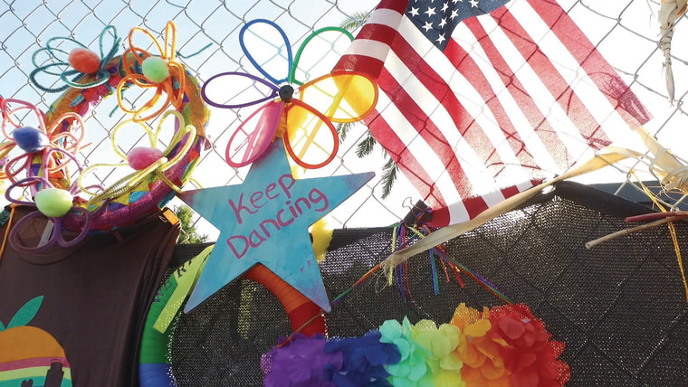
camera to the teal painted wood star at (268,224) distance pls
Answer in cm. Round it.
Somewhere near 110 cm.
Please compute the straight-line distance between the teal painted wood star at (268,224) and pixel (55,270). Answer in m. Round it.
About 0.37 m.
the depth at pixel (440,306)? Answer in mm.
Looks like 1055 mm.
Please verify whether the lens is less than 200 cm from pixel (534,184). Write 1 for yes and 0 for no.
1
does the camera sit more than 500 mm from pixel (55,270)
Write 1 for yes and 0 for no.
1
